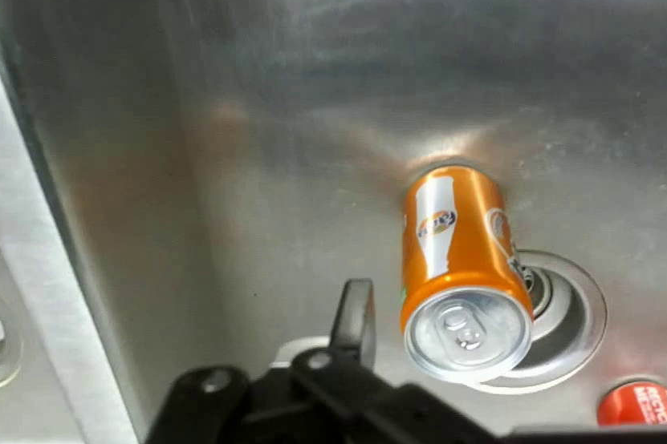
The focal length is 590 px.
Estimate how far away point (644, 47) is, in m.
0.28
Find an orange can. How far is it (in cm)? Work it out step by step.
Position in the image: (461, 260)
Endpoints: (403, 273), (524, 277)
Span in pixels = √((524 − 403)² + (277 − 273)²) = 121 px
Physical span ≈ 5.4 cm
Depth = focal length × physical span / span in pixels = 590 × 5.4 / 121 = 26.3 cm
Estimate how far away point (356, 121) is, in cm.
29.9
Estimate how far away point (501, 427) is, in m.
0.42
